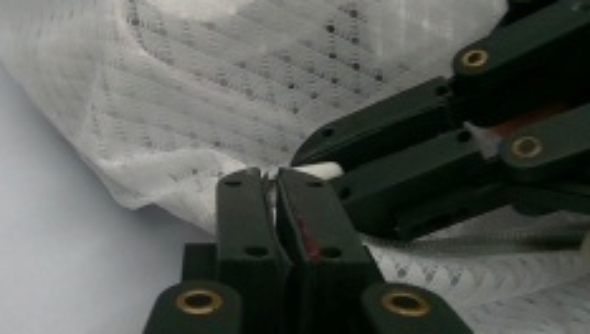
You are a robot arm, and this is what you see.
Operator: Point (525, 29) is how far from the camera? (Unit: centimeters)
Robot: I'd say 13.3 cm.
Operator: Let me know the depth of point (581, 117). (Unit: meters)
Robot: The camera is 0.116 m from point (581, 117).
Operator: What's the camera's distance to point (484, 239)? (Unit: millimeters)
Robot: I'd say 139 mm.
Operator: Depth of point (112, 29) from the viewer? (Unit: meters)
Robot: Depth: 0.140 m.
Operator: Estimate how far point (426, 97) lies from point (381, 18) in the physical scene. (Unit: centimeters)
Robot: Around 2.8 cm, point to point.
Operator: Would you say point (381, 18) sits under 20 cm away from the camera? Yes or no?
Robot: yes
